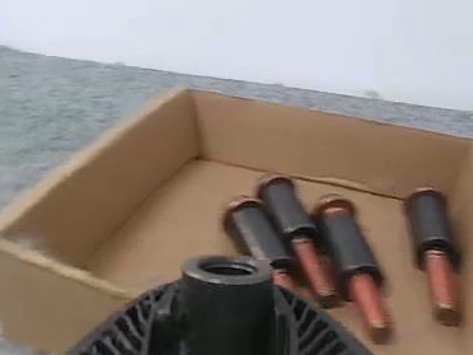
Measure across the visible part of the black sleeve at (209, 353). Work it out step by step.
True size: about 2.0 cm
Edges: (174, 353), (274, 353)
Size in the image = 274 - 174 = 100 px
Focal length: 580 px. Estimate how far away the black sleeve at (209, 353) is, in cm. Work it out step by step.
Distance = focal length * true size / size in the image = 580 * 2.0 / 100 = 11.6 cm
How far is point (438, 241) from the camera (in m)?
0.225
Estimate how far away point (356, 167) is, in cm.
28.2
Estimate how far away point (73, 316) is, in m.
0.168
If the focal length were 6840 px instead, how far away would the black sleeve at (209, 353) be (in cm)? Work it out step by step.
Distance = focal length * true size / size in the image = 6840 * 2.0 / 100 = 136.8 cm
